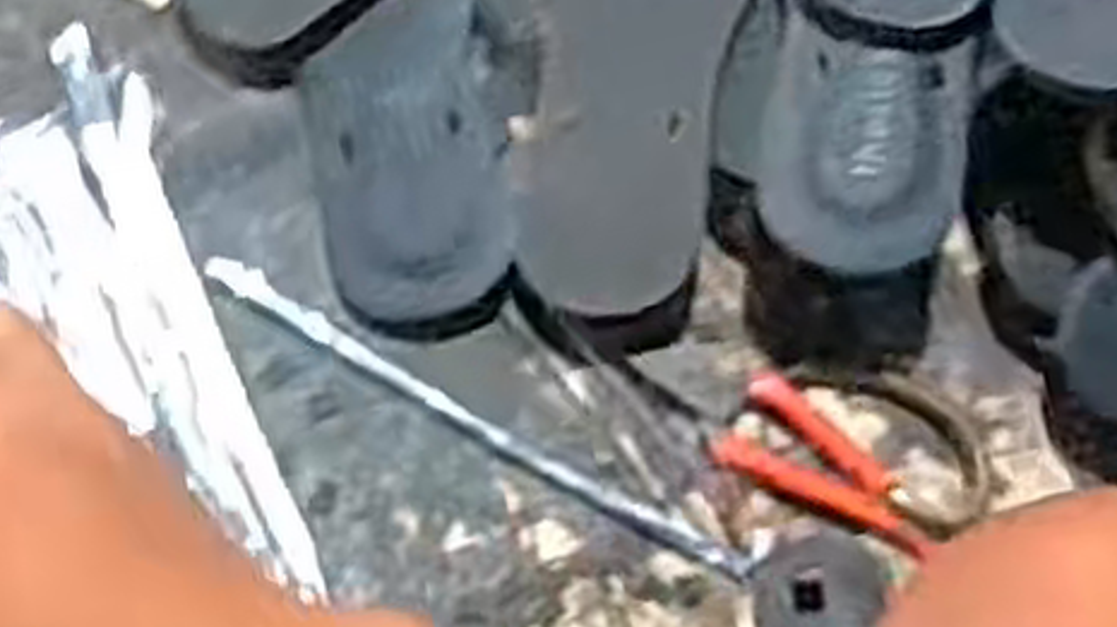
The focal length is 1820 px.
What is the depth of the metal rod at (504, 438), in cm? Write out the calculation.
Edges: (206, 267), (750, 580)
Actual size ≈ 24.0 cm
Size in pixels = √((750 − 206)² + (580 − 267)²) = 628 px
Depth = focal length × actual size ÷ size in pixels = 1820 × 24.0 ÷ 628 = 69.6 cm
